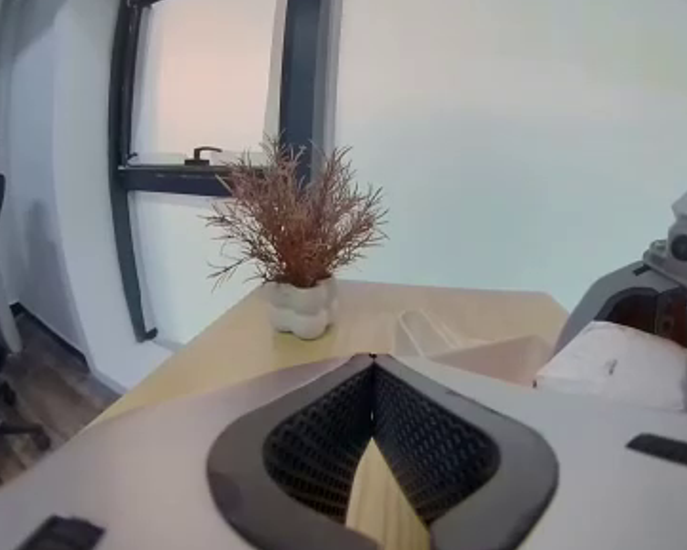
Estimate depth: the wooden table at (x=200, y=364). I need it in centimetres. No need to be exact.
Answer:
Around 38 cm.
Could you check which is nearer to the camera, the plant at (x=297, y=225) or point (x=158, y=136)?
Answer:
The plant at (x=297, y=225).
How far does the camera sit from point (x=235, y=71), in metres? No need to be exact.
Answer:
Around 0.81 m.
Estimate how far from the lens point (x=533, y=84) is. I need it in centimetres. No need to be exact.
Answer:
Around 60 cm.
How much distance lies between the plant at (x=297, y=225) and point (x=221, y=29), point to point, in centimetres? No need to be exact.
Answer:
Around 97 cm.
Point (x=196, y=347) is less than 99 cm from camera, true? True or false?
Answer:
True.
